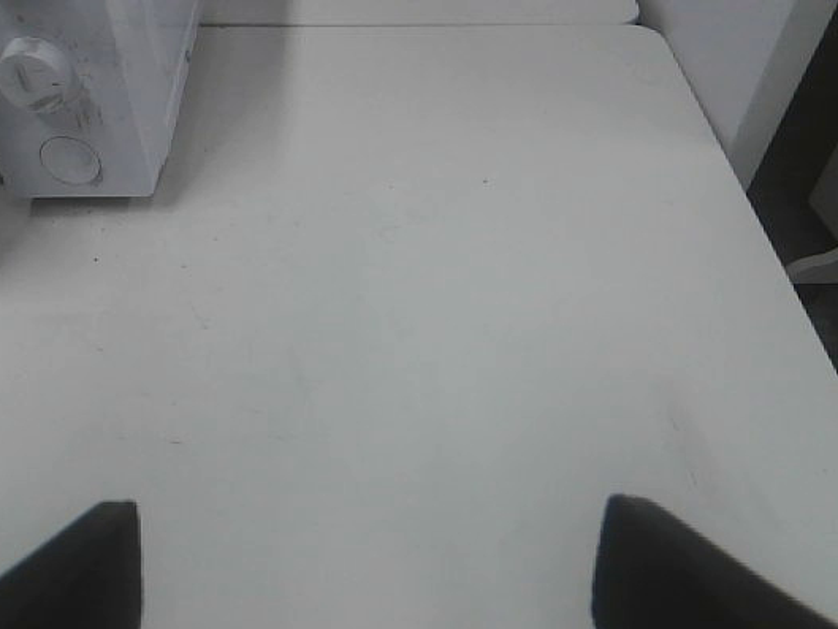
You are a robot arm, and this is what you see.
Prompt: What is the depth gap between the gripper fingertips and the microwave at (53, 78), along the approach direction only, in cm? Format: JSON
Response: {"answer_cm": 35.3}

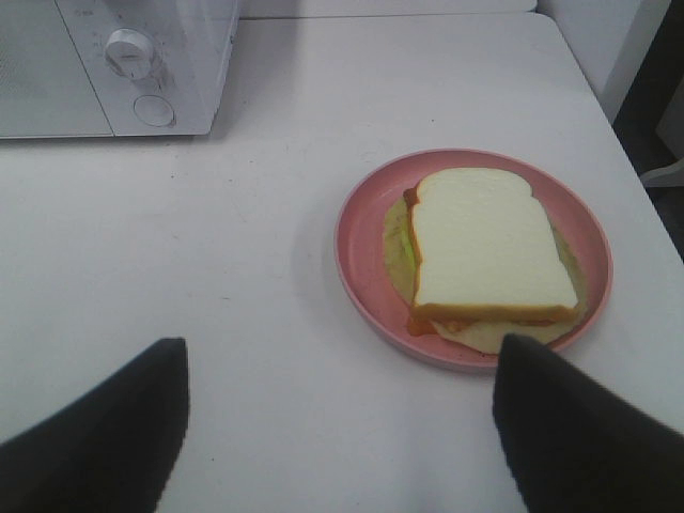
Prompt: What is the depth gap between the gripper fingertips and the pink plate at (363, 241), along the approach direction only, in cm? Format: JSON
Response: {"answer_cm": 29.6}

